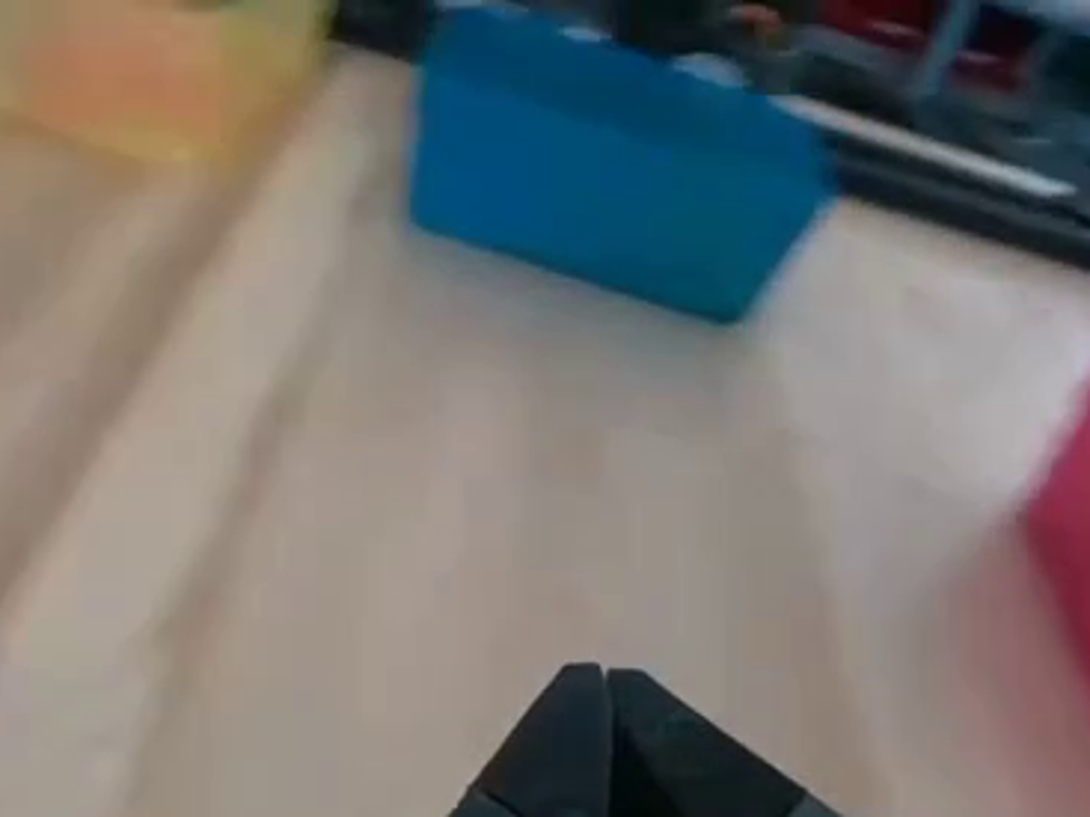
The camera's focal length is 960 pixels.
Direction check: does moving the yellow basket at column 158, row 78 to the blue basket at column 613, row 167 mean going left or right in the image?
right
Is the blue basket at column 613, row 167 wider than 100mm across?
yes
